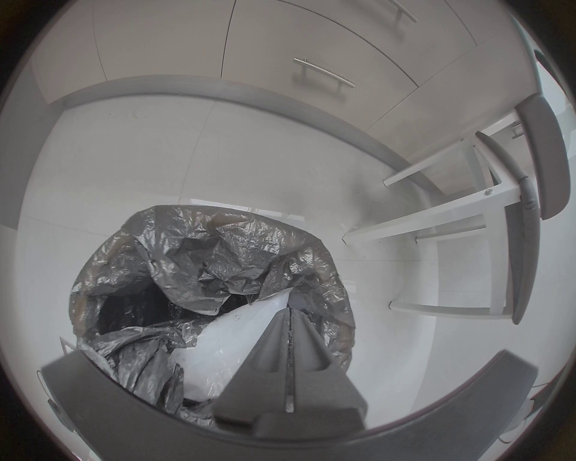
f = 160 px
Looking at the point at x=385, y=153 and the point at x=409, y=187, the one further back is the point at x=409, y=187.
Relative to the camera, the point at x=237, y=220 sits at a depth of 85 millimeters.
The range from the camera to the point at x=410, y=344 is 525 millimeters.
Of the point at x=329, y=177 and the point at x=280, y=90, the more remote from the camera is the point at x=329, y=177.
